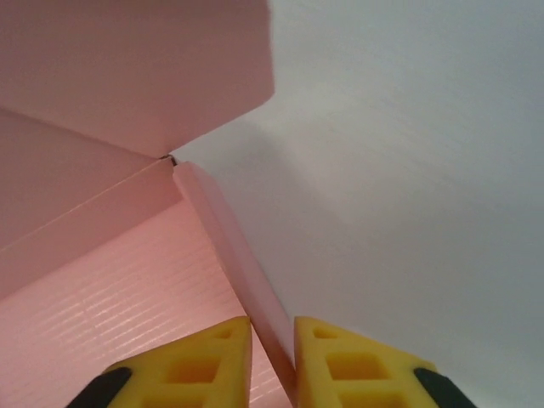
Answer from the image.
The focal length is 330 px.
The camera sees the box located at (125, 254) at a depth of 13.4 cm.
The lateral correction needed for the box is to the left.
